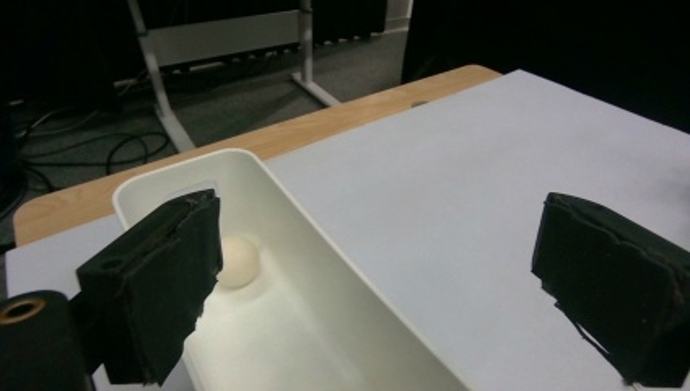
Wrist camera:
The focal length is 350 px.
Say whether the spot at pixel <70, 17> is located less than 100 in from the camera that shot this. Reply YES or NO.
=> YES.
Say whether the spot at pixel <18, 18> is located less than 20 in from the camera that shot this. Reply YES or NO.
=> NO.
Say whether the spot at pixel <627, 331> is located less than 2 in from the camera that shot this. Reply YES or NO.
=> NO.
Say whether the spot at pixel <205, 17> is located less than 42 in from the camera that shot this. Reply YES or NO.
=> NO.
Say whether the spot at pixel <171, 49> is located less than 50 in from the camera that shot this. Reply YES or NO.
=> NO.
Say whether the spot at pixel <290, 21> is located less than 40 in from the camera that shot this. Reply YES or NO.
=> NO.
